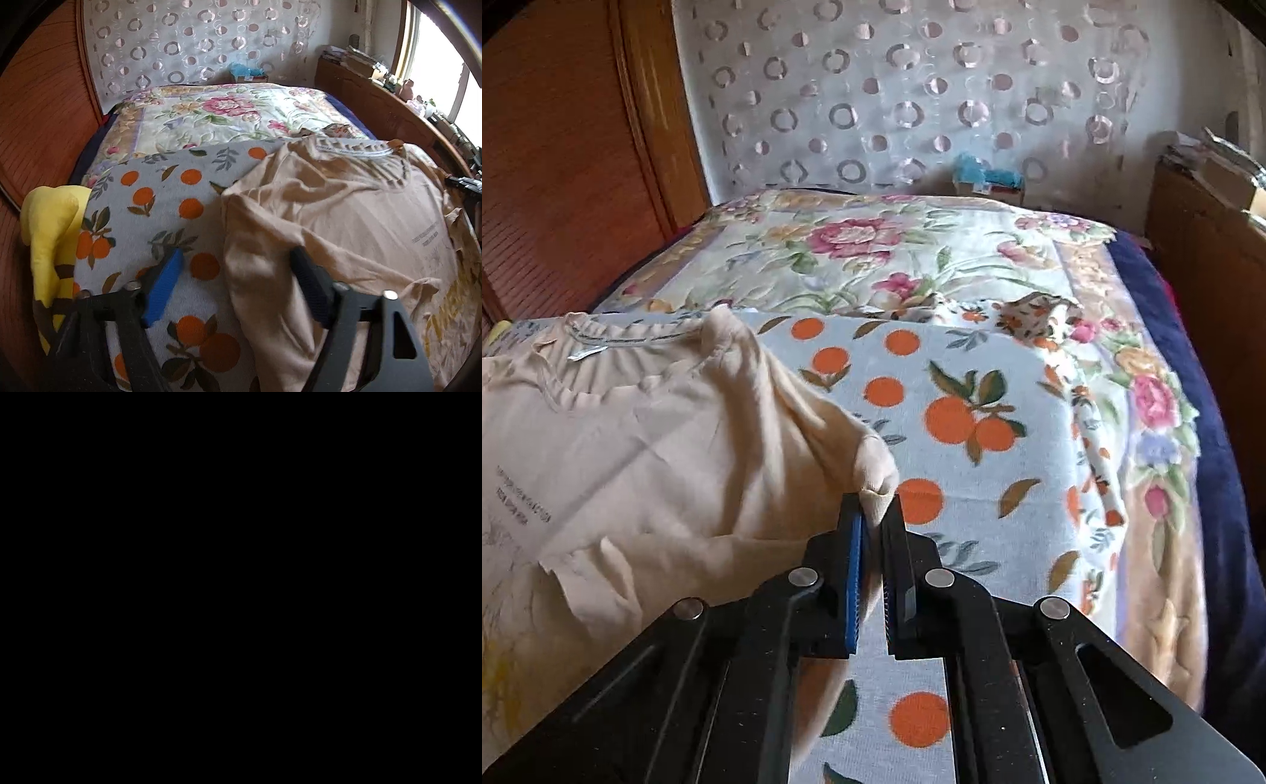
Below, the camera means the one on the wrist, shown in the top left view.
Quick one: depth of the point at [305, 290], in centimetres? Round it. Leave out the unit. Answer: 9
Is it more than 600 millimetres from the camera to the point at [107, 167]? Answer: No.
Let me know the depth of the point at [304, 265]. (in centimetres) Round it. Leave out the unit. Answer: 9
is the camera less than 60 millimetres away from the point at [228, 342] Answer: No.
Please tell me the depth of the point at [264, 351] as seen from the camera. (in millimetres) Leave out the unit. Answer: 78
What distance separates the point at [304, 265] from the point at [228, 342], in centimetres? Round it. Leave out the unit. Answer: 6
